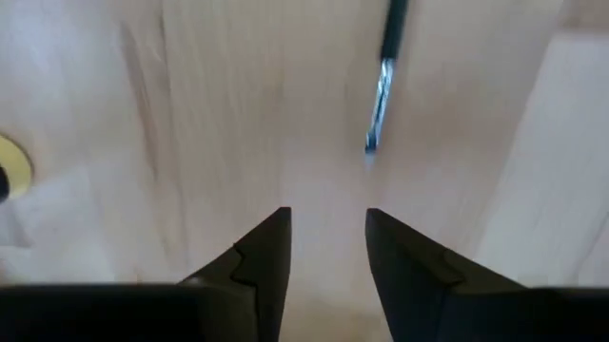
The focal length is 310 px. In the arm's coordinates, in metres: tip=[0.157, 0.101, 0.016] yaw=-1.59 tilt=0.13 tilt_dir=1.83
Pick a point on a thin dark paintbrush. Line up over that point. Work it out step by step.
Thin dark paintbrush: at (382, 81)
Going straight down, the gripper lands at: (335, 183)
Offset right in the picture ≈ 0.016 m
Offset up in the picture ≈ 0.045 m
Picture right, in the arm's axes = (cos(yaw), sin(yaw)) = (cos(-1.59), sin(-1.59)) = (-0.019, -1.000)
Picture up, in the arm's axes = (-sin(yaw), cos(yaw)) = (1.000, -0.019)
Move = offset right · picture right + offset up · picture up = 0.016 · (-0.019, -1.000) + 0.045 · (1.000, -0.019) = (0.045, -0.017) m
Target = tip + move = (0.157, 0.101) + (0.045, -0.017) = (0.202, 0.084) m
Distance to move = √(0.045² + (-0.017)²) = 0.048 m
Lined up before moving (within 0.02 m)? 0.048 ≥ 0.02, so no
